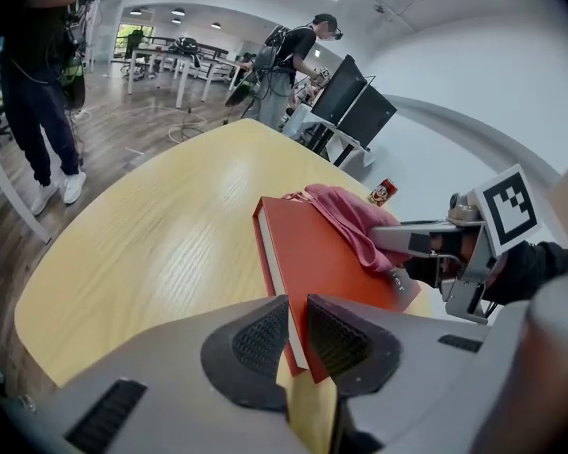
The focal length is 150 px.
The book at column 320, row 260 lies at roughly 5.6 in from the camera.
The cloth at column 344, row 217 appears at a camera distance of 7.3 in.
The estimated depth of point column 269, row 237 from the camera is 5.6 in.
From the lens, point column 343, row 216 is about 7.3 in away.
Weighing point column 327, row 165 against point column 183, row 295 for camera distance, the nearer is point column 183, row 295.
